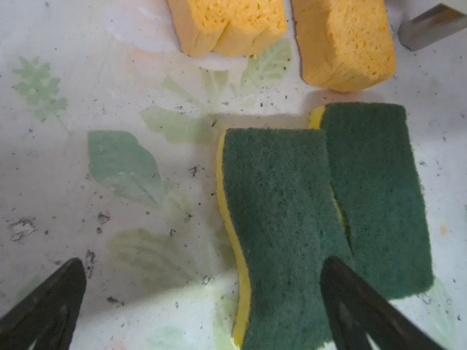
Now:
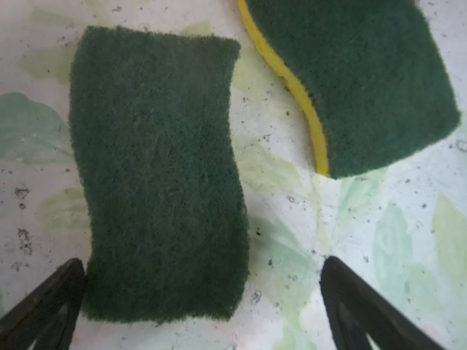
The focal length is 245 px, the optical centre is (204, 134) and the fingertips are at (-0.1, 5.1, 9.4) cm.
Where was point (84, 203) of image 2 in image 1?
[152, 247]
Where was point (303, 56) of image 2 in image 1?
[350, 198]
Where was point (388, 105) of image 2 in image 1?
[396, 256]
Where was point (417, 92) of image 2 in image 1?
[413, 253]
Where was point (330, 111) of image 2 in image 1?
[359, 245]
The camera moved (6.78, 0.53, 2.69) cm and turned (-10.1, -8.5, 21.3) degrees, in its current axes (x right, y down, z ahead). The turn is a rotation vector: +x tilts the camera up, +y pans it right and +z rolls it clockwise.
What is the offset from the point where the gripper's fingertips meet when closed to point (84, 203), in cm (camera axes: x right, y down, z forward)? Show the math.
In image 1: (152, 247)
Lens distortion: small
Without the rotation = (152, 247) rotated by (10.1, 8.5, -21.3) degrees = (224, 202)
Disparity in x = 224 - 84 = 140 px
Pixels from centre = 224 - 204 = 20 px
Depth = (focal length * move right - pixels from centre * move ahead) / disparity = (245 * 6.78 - 20 * 2.69) / 140 = (1661.1 - 53.8) / 140 = 1607.3 / 140 = 11.5 cm
Right of the camera: about -5.7 cm
Down from the camera: about 3.0 cm
Offset = (right, down, depth) - fingertips = (-5.7, 3.0, 11.5) - (-0.1, 5.1, 9.4) = (-5.6, -2.1, 2.1) cm
If I closed now, would that point be between the fingertips? no
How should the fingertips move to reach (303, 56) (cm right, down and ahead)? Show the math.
In image 1: (350, 198)
Lens distortion: small
Without the rotation = (350, 198) rotated by (10.1, 8.5, -21.3) degrees = (409, 89)
Disparity in x = 409 - 303 = 106 px
Pixels from centre = 409 - 204 = 205 px
Depth = (focal length * move right - pixels from centre * move ahead) / disparity = (245 * 6.78 - 205 * 2.69) / 106 = (1661.1 - 551.45) / 106 = 1109.65 / 106 = 10.5 cm
Right of the camera: about 4.2 cm
Down from the camera: about -3.1 cm
Offset = (right, down, depth) - fingertips = (4.2, -3.1, 10.5) - (-0.1, 5.1, 9.4) = (4.3, -8.2, 1.1) cm
If I closed now, would that point be between the fingertips? no
